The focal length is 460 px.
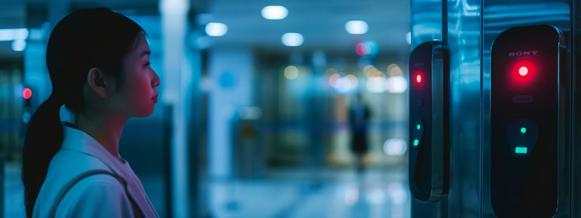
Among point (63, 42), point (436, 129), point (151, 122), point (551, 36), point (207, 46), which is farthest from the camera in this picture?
point (207, 46)

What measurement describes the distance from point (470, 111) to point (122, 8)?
3949 mm

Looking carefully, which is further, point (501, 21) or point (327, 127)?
point (327, 127)

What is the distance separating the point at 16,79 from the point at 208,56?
15.6 ft

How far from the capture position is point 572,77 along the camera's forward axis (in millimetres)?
1392

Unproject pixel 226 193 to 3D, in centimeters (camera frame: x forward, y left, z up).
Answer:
(798, 113, -148)

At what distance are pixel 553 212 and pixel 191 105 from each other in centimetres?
426

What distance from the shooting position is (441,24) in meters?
1.85

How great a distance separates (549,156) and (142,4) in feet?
13.8

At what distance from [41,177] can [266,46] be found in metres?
8.99

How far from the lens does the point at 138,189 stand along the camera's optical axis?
1.05 meters

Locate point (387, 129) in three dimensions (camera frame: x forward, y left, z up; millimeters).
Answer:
(10500, -2234, -481)

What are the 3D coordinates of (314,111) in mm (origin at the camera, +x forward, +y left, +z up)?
(10742, -561, -50)

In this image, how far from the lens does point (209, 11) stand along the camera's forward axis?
591 cm

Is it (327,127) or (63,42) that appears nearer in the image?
(63,42)

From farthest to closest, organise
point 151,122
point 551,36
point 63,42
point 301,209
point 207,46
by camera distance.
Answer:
point 207,46 > point 301,209 > point 151,122 > point 551,36 > point 63,42

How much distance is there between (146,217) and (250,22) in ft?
21.0

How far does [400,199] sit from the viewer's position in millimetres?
7535

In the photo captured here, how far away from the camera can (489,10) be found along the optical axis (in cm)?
159

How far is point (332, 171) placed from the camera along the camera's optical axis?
10.6 meters

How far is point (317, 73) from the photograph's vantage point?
1062cm

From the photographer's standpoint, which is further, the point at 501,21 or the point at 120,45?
the point at 501,21

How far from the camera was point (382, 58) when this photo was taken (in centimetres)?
1044
